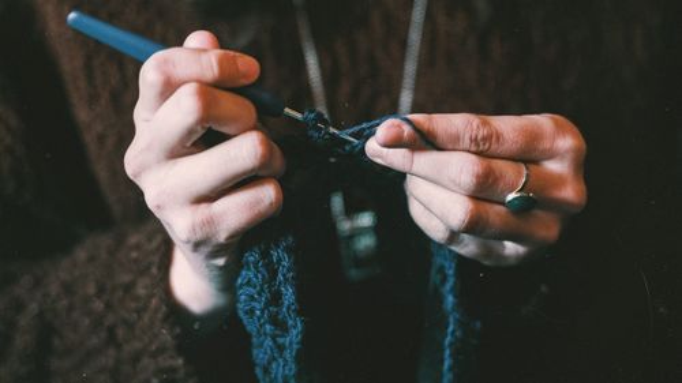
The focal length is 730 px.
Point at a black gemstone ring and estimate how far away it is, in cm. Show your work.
Location: (521, 196)
Edge pixels: (517, 211), (527, 165)
Span in pixels = sqrt((527 - 517)^2 + (211 - 165)^2) = 47 px
Real span: about 2.2 cm
Depth = focal length * real span / span in pixels = 730 * 2.2 / 47 = 34.2 cm
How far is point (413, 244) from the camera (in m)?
0.416
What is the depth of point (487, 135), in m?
0.327
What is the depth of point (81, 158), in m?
0.435
